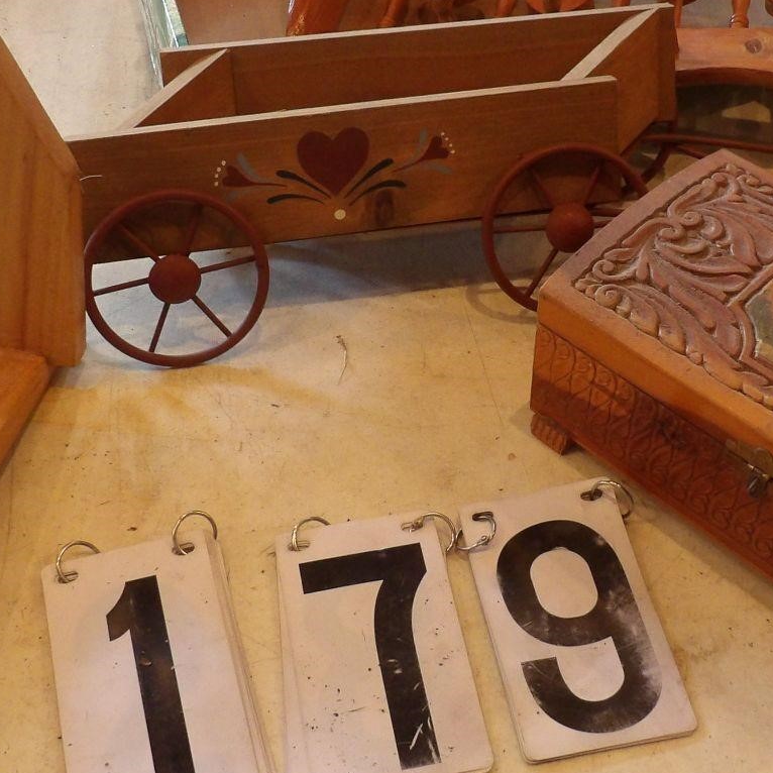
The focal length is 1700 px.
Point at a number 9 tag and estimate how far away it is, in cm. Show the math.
Location: (574, 626)
Edge pixels: (525, 495), (620, 746)
Size in the image = sqrt((620 - 525)**2 + (746 - 495)**2) = 268 px
True size ~ 11.3 cm
Distance = focal length * true size / size in the image = 1700 * 11.3 / 268 = 71.7 cm
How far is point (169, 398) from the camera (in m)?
0.817
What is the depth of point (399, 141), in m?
0.803
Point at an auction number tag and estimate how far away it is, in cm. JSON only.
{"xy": [151, 685], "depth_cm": 70.1}
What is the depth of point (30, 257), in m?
0.772
